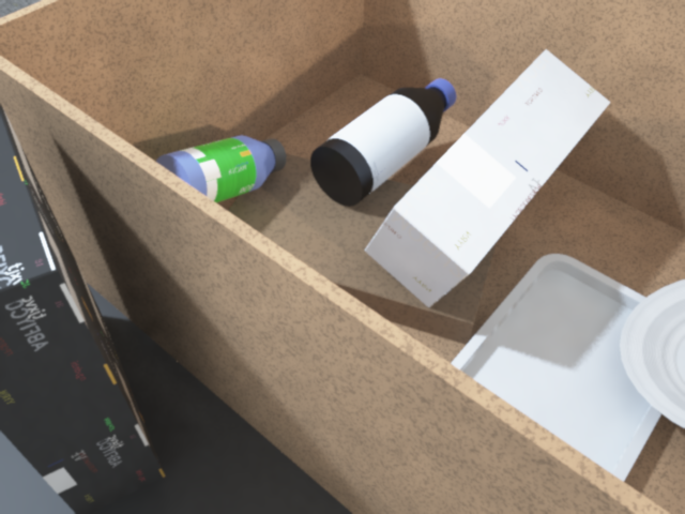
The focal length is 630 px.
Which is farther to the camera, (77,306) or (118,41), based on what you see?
(118,41)

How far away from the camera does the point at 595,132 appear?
58.5 cm

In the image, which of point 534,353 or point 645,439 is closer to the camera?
point 645,439

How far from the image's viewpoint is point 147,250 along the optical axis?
381 millimetres

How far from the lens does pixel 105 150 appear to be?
330 mm

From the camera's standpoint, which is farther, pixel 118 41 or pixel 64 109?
pixel 118 41

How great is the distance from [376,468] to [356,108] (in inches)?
17.87

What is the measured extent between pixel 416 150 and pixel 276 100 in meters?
0.167

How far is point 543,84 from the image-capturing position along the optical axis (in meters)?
0.499

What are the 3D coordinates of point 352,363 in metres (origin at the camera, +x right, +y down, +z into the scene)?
(0.005, 0.047, 0.283)

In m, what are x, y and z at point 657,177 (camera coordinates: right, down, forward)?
(0.283, -0.072, 0.570)

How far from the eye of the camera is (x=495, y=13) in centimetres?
58.1

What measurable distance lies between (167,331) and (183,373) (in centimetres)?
4.4

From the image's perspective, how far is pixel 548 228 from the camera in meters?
0.586

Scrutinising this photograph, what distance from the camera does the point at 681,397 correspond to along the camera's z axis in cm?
43.8

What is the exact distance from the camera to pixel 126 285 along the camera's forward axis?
0.461 m

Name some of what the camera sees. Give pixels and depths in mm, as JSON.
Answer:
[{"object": "box", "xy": [485, 180], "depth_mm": 451}, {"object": "bottle", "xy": [380, 141], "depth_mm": 534}]

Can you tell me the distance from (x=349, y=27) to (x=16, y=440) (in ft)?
1.709
